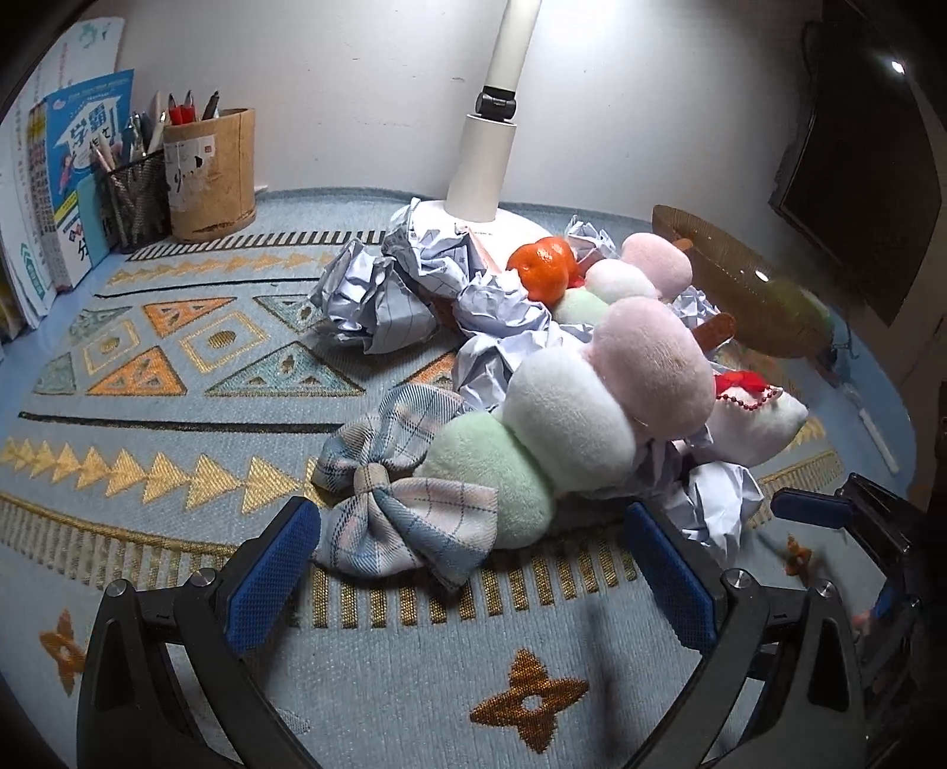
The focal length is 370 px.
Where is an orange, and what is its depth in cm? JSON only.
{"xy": [544, 265], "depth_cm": 20.9}
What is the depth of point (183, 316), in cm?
19.1
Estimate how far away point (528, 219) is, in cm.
37.5
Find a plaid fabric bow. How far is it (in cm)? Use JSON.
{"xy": [402, 509], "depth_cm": 11.4}
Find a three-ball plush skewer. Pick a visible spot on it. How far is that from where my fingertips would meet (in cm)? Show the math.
Where the fingertips would meet: at (470, 490), depth ≈ 13.1 cm
Three-ball plush skewer: at (568, 414), depth ≈ 11.2 cm
Ahead = object depth - fingertip depth = 11.2 - 13.1 = -1.9 cm
Right of the fingertips ≈ 3.1 cm
Down from the fingertips ≈ -2.9 cm
Distance = sqrt(ahead^2 + right^2 + down^2) = sqrt((-1.9)^2 + 3.1^2 + (-2.9)^2) = 4.7 cm
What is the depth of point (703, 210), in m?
0.423
